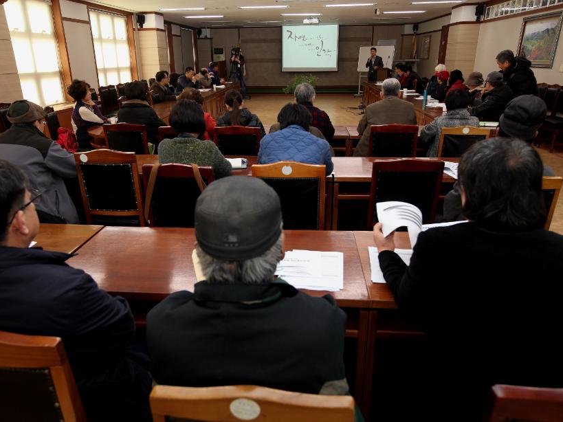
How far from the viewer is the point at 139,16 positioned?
10276mm

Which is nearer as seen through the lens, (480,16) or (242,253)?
(242,253)

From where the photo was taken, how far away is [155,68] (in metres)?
10.8

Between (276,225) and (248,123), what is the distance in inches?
140

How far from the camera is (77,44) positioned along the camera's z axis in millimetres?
7681

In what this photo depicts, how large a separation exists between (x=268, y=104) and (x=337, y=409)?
12.4 meters

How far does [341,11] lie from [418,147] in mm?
8736

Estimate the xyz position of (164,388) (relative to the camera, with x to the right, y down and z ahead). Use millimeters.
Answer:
(-196, 298, 653)

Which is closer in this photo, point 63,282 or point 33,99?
point 63,282

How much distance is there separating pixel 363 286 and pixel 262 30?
1618 centimetres

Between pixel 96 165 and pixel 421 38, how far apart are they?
14802 millimetres

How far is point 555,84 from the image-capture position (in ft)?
21.0

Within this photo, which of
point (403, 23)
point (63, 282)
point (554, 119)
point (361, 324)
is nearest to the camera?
point (63, 282)

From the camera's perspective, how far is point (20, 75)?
20.7 feet

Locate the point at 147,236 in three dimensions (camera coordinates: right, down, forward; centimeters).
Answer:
(-59, 11, 170)

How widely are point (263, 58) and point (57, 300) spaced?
16.4m

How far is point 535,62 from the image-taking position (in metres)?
7.38

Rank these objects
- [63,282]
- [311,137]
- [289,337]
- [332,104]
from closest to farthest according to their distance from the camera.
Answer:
[289,337] < [63,282] < [311,137] < [332,104]

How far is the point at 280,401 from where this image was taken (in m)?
0.63

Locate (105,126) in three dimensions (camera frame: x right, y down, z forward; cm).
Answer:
(-169, -81, 372)

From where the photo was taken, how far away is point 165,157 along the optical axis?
2275mm

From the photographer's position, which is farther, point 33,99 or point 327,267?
point 33,99

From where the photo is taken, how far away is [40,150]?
2.32m
